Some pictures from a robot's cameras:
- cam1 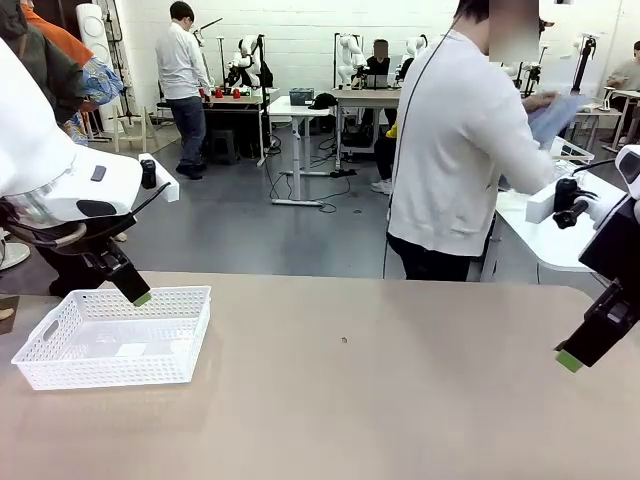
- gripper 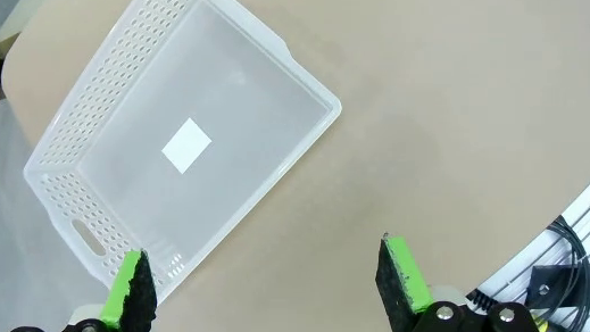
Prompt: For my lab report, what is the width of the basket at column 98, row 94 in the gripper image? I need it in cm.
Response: That'd be about 21.3 centimeters.

